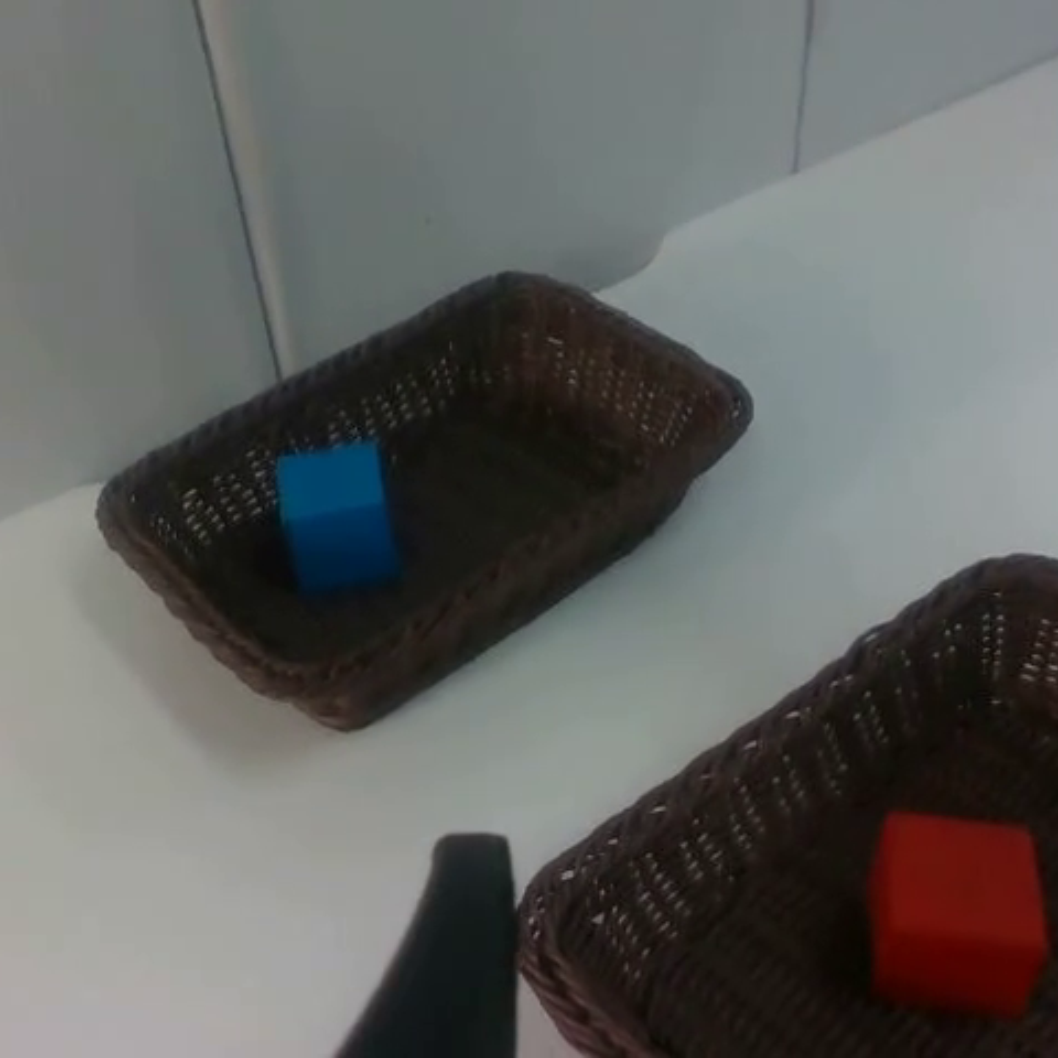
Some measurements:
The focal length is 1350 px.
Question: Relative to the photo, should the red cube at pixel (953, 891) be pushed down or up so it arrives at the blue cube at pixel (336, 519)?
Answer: up

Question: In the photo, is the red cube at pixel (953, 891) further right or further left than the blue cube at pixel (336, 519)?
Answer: right

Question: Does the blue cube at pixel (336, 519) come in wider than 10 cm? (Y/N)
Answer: N

